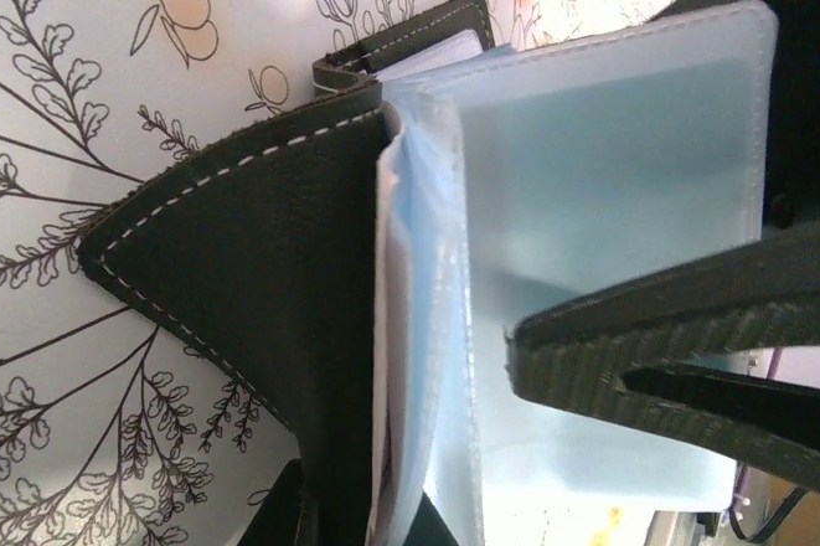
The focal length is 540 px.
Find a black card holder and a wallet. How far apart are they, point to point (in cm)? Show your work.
Black card holder: pixel (232, 248), depth ≈ 7.5 cm
Wallet: pixel (341, 251), depth ≈ 7.4 cm
Offset in the image plane ≈ 1.5 cm
Depth offset = 7.5 − 7.4 = 0.1 cm
Straight-line distance = √(offset in the image plane² + depth offset²) = √(1.5² + 0.1²) = 1.5 cm
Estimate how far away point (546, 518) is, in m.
0.201
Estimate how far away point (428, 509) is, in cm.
7.1
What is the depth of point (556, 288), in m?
0.100
